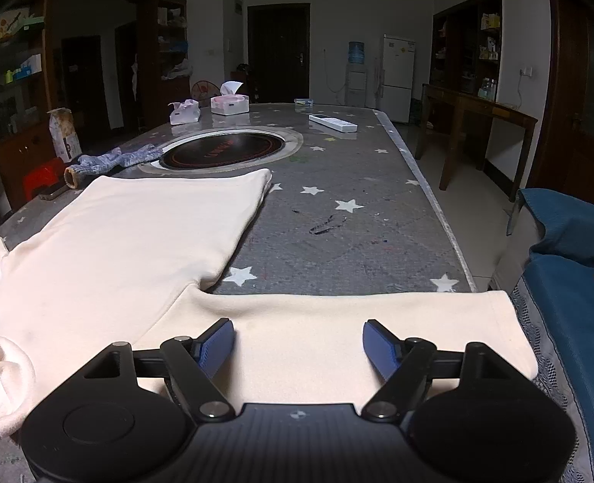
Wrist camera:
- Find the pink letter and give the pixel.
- I can't see the pink letter here.
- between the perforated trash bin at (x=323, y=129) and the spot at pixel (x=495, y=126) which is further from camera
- I can't see the perforated trash bin here.
- What's the z-distance of the star-printed tablecloth at (x=355, y=229) from the camera?
- 26 centimeters
